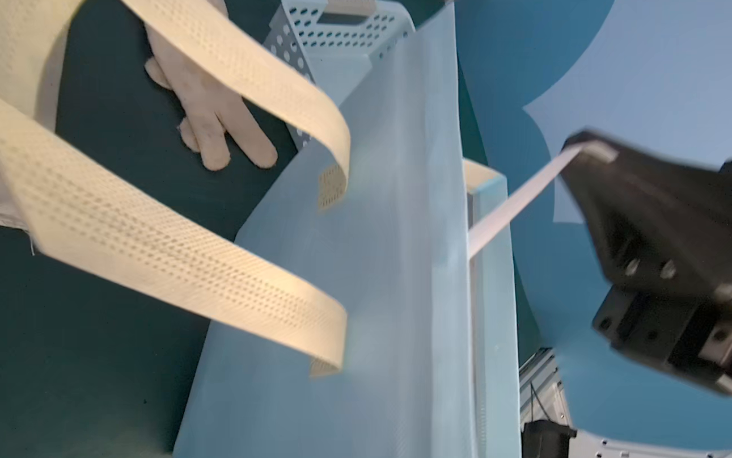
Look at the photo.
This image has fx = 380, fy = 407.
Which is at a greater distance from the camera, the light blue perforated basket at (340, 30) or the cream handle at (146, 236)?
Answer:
the light blue perforated basket
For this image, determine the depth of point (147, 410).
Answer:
~31.8 centimetres
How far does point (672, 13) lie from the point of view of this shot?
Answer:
~58.0 centimetres
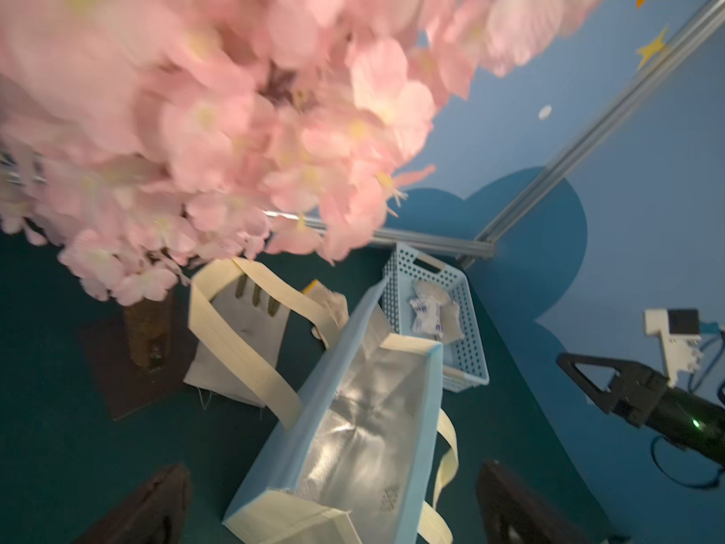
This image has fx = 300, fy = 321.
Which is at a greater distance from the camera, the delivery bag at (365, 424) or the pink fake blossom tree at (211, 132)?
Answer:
the delivery bag
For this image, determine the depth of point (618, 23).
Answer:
~59.8 centimetres
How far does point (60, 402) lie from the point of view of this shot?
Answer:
~33.1 centimetres
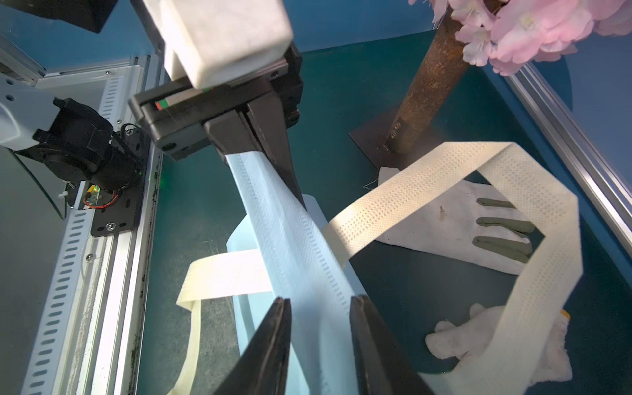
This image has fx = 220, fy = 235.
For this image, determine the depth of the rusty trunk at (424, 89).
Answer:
~29.9 centimetres
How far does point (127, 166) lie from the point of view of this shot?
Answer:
~38.2 centimetres
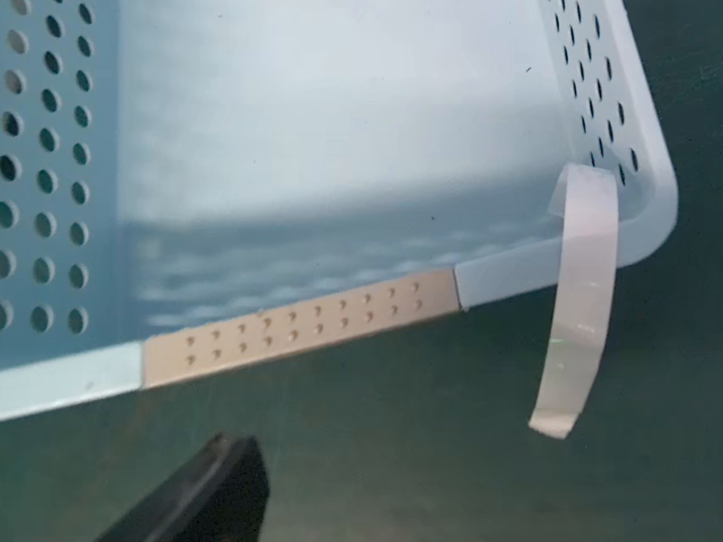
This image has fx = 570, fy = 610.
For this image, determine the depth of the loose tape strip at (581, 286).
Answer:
~15.2 centimetres
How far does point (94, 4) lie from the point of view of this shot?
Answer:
~28.1 centimetres
